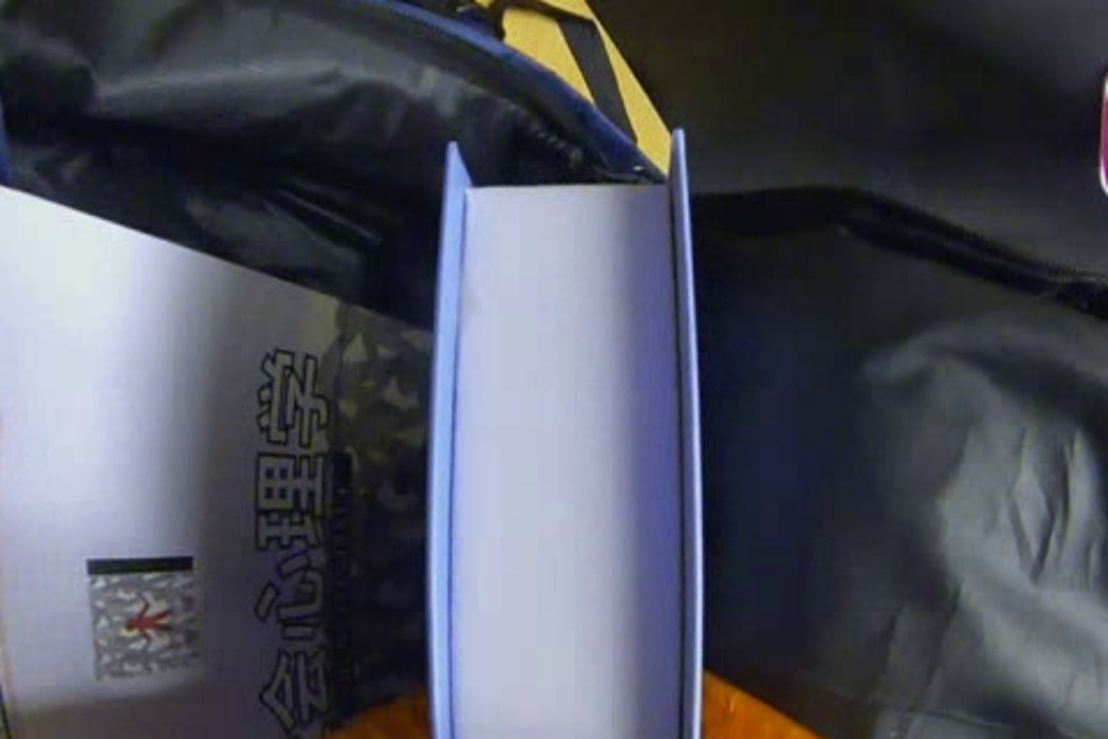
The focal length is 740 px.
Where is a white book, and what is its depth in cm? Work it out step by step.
Pixel: (569, 327)
Edges: (431, 600), (695, 596)
Apparent size = sqrt((695 - 431)^2 + (600 - 596)^2) = 264 px
Actual size ≈ 4.1 cm
Depth = focal length * actual size / apparent size = 740 * 4.1 / 264 = 11.5 cm
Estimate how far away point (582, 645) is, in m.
0.106
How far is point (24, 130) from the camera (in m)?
0.108
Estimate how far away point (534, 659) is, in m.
0.106
